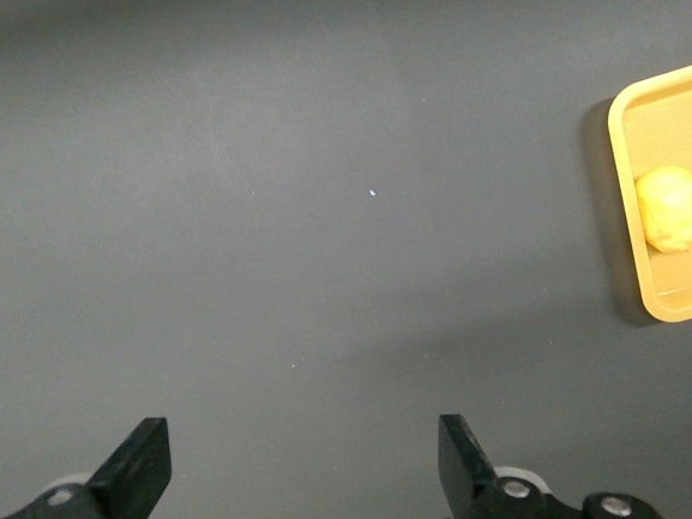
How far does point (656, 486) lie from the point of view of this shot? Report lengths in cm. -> 57.7
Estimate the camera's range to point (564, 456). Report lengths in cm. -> 57.2
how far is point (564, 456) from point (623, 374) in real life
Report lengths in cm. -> 12.3
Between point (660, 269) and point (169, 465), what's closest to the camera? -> point (169, 465)
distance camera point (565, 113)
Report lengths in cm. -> 51.7
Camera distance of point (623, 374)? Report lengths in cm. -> 55.8
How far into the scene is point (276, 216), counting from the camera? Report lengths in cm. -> 53.4
